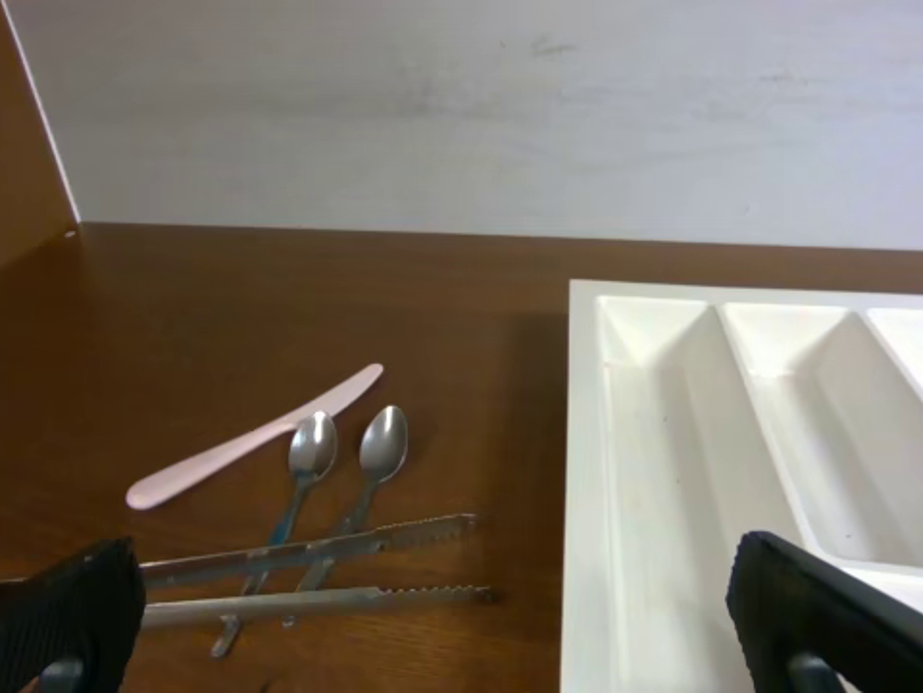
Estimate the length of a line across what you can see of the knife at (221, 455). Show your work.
Actual size ≈ 16.4 cm
Opposite edges: (127, 503), (375, 379)
Size in pixels = sqrt((375 - 127)^2 + (503 - 379)^2) = 277 px
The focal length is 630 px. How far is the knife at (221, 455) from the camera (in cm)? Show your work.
Depth = focal length * actual size / size in pixels = 630 * 16.4 / 277 = 37.3 cm
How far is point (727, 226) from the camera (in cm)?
57.1
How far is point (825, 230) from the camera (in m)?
0.557
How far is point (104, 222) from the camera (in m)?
0.696
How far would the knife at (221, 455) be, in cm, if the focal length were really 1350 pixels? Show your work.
Depth = focal length * actual size / size in pixels = 1350 * 16.4 / 277 = 79.9 cm
